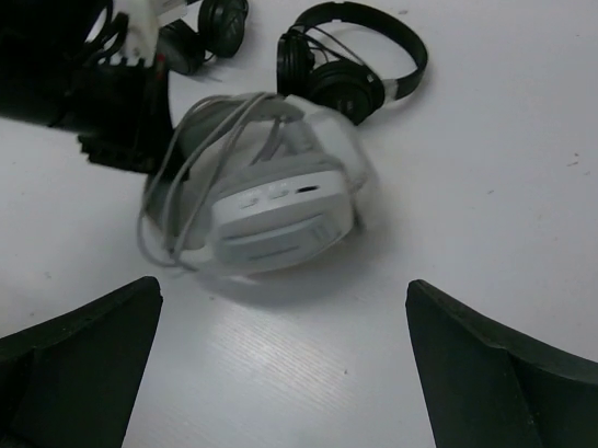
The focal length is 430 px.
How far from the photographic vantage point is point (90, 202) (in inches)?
18.26

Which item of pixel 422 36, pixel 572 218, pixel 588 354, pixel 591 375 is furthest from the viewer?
pixel 422 36

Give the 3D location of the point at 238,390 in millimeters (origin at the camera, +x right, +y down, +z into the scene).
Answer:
(-50, 136, 347)

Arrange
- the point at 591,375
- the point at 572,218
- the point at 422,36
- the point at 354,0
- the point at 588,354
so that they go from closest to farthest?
the point at 591,375
the point at 588,354
the point at 572,218
the point at 422,36
the point at 354,0

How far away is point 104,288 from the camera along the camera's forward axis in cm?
41.1

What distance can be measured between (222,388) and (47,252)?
243 millimetres

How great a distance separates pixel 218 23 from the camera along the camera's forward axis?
0.489 m

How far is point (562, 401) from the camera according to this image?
0.201 feet

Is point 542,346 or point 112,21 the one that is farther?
point 112,21

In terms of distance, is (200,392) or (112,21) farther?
(200,392)

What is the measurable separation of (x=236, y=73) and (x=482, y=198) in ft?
1.040

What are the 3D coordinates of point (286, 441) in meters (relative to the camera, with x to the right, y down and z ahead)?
(-0.010, 0.167, 0.323)

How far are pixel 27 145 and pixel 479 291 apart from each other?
53.1 cm

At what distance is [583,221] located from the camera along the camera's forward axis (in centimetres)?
36.8

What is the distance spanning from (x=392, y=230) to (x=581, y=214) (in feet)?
0.532

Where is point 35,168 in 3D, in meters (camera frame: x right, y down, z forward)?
(-0.309, -0.066, 0.501)

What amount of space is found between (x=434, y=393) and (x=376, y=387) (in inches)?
8.99

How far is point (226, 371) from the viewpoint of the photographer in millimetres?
356

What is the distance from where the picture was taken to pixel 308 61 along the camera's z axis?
1.409ft

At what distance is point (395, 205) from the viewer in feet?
1.324

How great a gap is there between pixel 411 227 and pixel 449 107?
0.146 meters

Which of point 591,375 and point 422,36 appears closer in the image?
point 591,375

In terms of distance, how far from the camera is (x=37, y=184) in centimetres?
48.8
